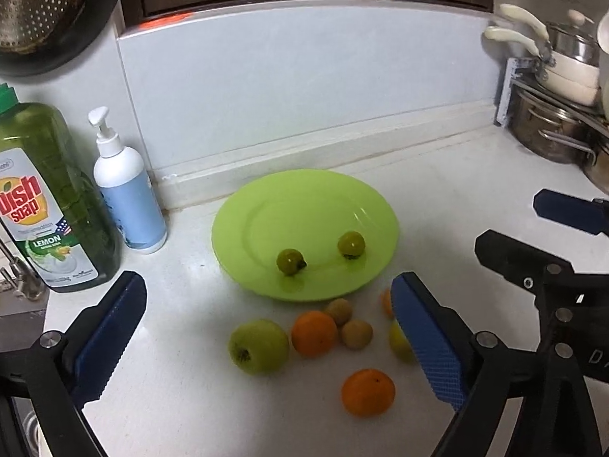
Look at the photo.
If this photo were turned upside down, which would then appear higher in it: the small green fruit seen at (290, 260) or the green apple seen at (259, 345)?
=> the green apple
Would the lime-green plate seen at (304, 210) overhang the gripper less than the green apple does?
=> no
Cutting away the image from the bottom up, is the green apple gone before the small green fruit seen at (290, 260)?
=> yes
